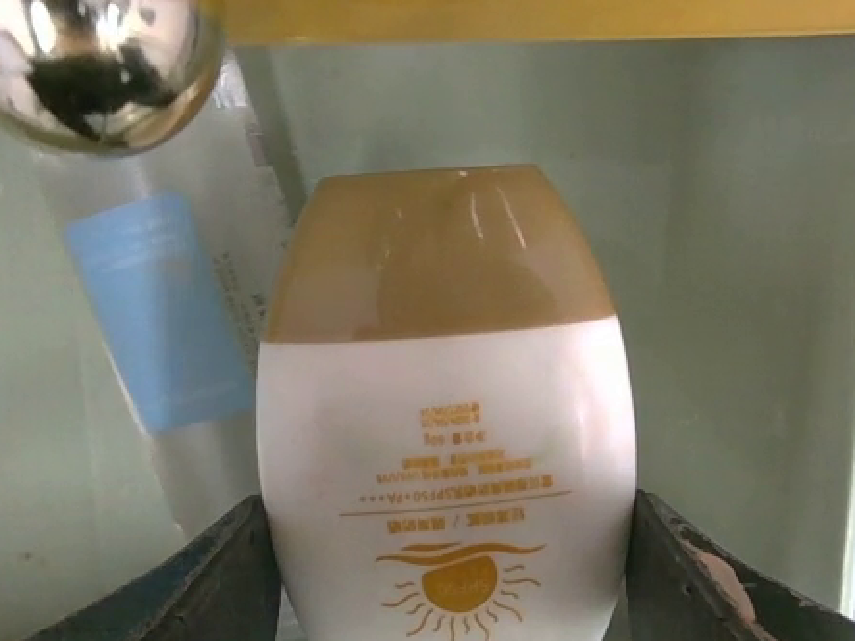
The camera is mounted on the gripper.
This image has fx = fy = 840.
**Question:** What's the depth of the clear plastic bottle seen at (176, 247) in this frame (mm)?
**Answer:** 198

